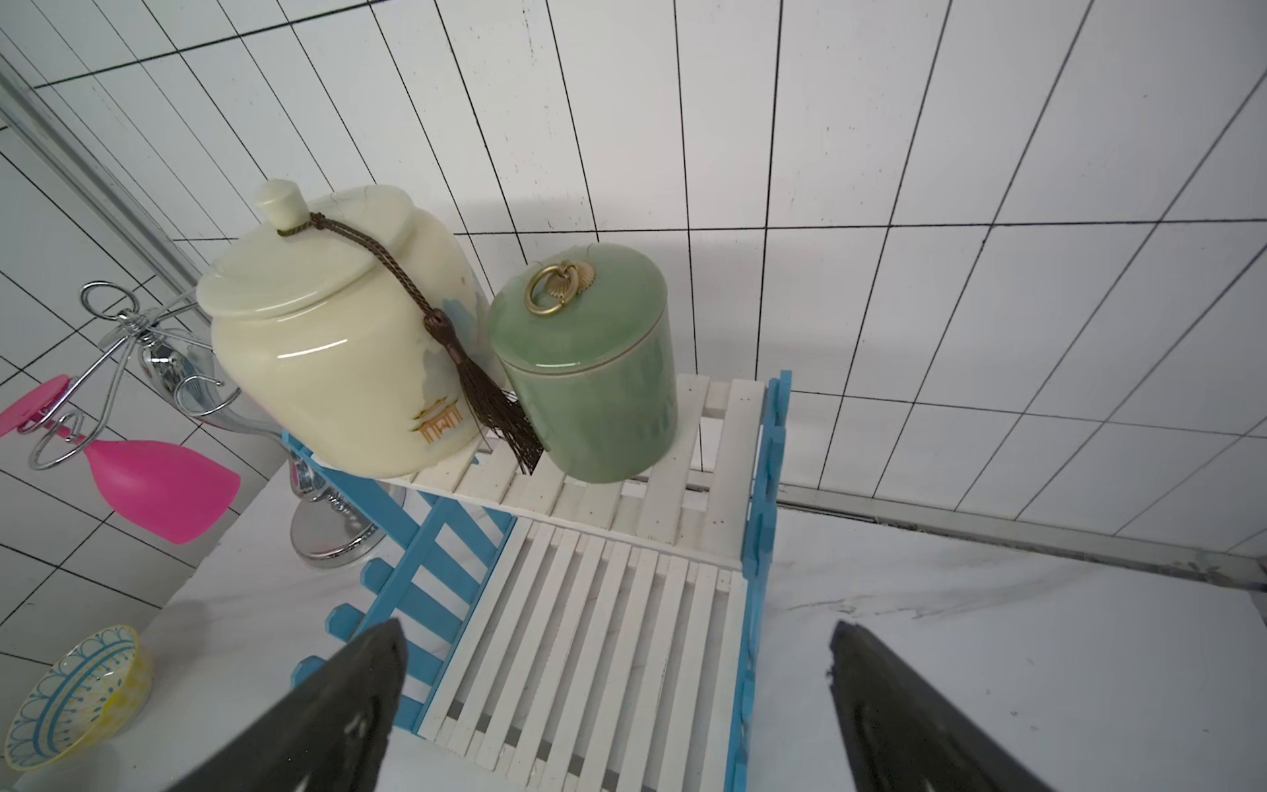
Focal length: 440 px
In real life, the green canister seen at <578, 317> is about 10 centimeters long.
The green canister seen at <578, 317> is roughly 7 centimeters across.
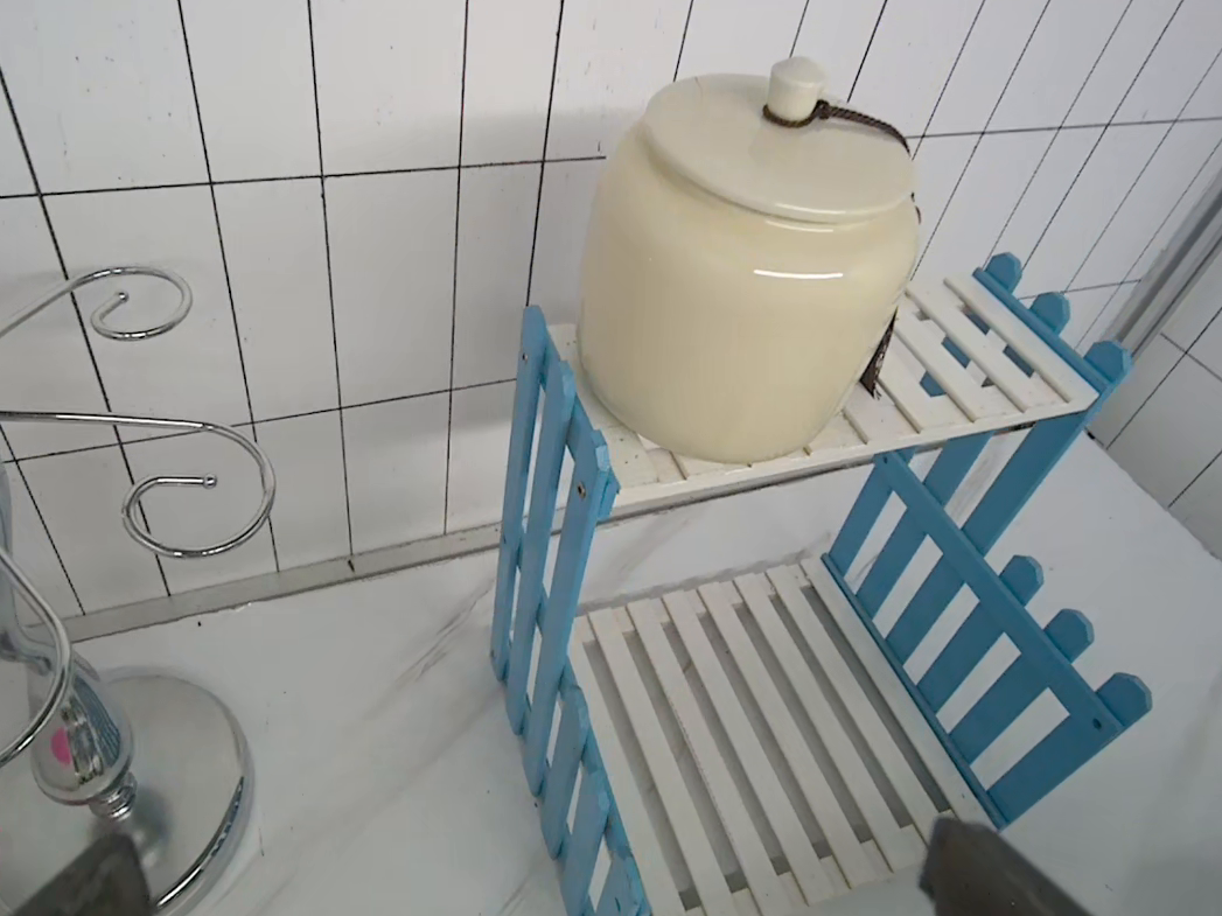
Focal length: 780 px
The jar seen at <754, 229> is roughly 11 centimeters across.
